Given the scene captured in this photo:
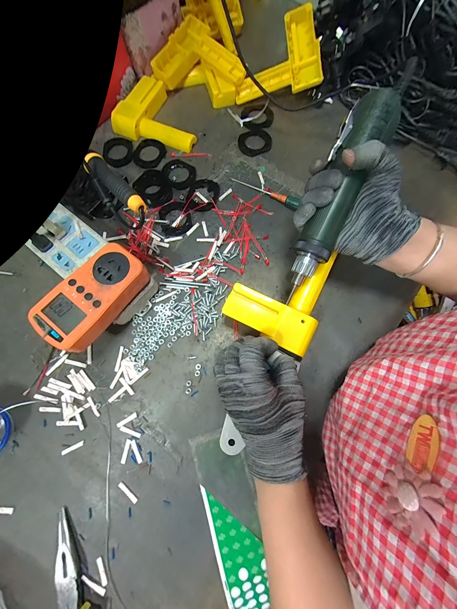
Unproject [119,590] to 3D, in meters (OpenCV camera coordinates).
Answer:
(-0.120, 0.314, 0.254)

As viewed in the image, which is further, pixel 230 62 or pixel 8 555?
pixel 230 62

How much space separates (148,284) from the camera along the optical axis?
300 mm

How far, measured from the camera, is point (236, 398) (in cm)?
21.4

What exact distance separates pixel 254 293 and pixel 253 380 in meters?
0.109

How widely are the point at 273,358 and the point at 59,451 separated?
288 mm

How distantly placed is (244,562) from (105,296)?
0.337 meters

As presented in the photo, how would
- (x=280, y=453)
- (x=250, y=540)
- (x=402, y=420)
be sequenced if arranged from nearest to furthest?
1. (x=402, y=420)
2. (x=280, y=453)
3. (x=250, y=540)

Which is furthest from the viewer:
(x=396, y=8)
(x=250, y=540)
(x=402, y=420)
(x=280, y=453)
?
(x=396, y=8)

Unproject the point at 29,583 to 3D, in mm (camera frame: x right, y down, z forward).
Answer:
(-221, 310, 256)

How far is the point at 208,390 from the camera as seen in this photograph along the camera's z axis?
0.303m

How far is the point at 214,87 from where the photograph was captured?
1.355 ft

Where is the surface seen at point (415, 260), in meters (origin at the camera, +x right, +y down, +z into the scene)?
(0.212, -0.049, 0.261)

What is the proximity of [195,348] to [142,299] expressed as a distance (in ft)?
0.316

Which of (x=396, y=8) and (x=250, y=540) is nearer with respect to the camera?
(x=250, y=540)

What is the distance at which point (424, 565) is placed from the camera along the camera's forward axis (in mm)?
130

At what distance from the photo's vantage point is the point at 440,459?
0.492 ft

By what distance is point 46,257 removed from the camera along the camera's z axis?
316mm

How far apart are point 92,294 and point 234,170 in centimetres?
30.1

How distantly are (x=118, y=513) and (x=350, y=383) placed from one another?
0.304 meters

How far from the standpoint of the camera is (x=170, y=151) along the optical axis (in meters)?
0.403

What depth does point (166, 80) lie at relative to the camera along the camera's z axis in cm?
41.8
